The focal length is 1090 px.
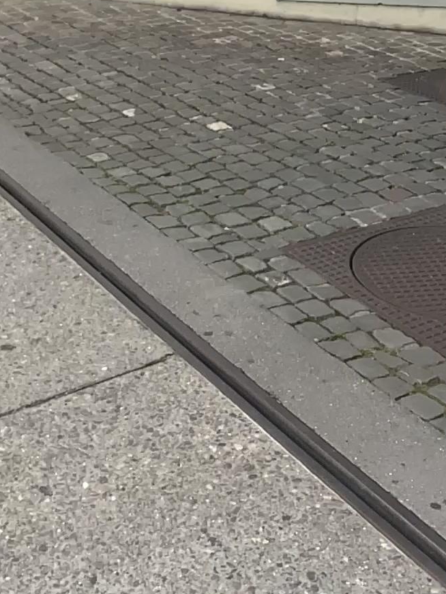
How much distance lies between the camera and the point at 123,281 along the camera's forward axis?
3306 millimetres

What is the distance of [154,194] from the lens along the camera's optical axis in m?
3.88

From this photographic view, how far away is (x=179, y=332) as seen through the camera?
10.0 ft

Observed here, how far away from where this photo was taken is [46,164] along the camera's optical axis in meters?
4.08

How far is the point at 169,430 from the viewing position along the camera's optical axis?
2.66m

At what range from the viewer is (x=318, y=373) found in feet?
9.51

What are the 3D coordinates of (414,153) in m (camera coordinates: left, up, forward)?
(-0.76, 0.57, 4.38)

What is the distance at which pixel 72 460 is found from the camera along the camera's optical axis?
8.37 feet

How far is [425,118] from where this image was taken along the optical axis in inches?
188

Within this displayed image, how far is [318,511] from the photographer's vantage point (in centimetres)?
241

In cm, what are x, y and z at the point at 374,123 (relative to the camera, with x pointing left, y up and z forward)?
(-64, 74, 469)
